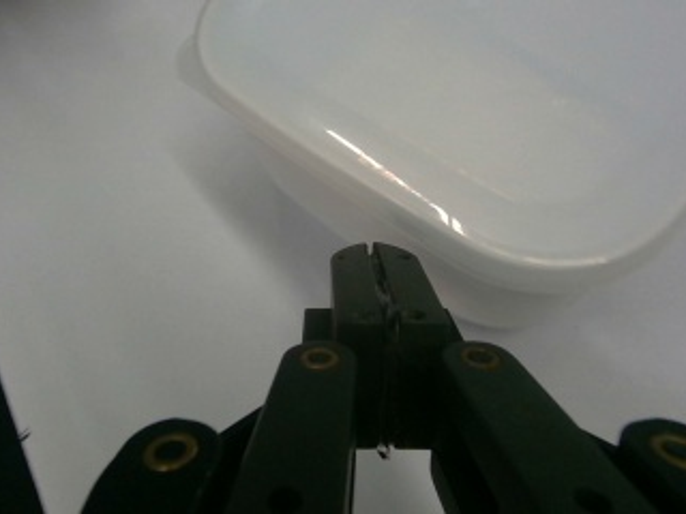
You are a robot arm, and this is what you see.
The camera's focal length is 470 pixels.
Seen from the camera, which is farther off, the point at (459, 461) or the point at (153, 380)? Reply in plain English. The farther one is the point at (153, 380).
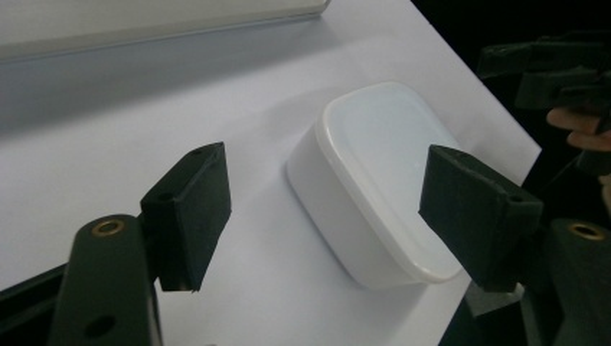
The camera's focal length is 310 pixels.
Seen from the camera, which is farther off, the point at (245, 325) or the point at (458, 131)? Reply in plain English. The farther one is the point at (458, 131).
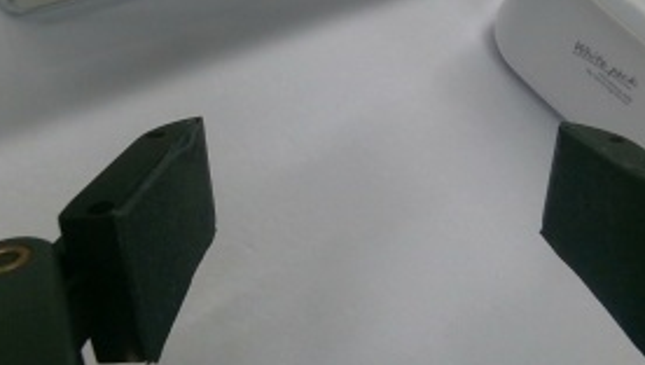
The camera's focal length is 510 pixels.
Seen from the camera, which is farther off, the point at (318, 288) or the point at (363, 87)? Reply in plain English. The farther one is the point at (363, 87).
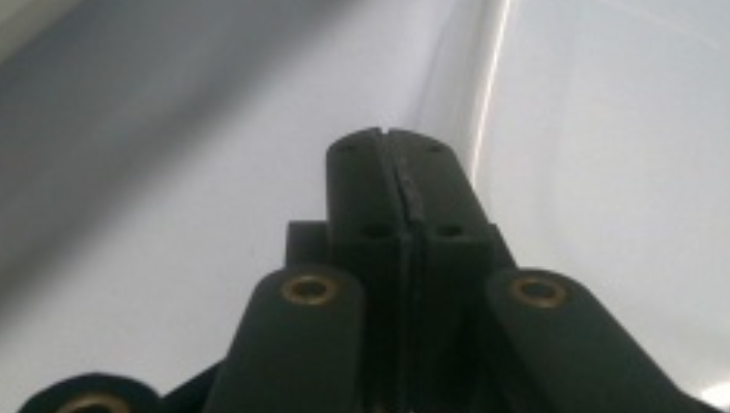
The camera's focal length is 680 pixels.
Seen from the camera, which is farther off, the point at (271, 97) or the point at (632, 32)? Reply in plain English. The farther one is the point at (632, 32).
